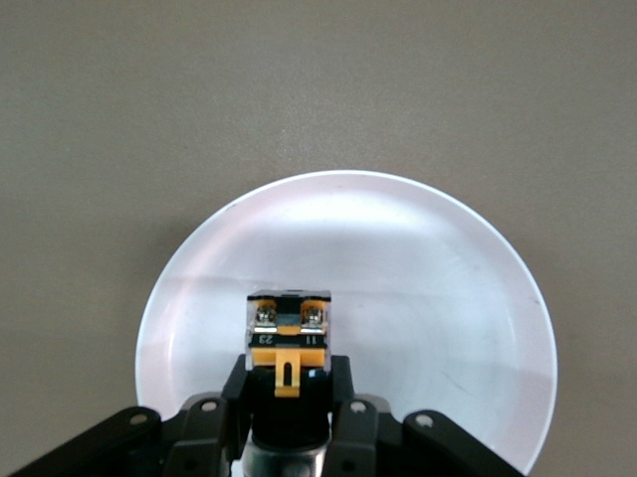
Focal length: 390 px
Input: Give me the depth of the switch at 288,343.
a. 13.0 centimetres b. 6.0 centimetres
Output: a
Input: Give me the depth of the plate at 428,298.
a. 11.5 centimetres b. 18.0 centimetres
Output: b
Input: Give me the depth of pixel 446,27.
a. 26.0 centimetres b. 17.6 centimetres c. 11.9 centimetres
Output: b
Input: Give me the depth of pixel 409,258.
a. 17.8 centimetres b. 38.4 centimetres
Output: a
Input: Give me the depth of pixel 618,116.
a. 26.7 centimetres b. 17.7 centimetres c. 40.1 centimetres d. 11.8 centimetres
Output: b
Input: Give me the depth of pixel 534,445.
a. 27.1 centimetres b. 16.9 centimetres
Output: b
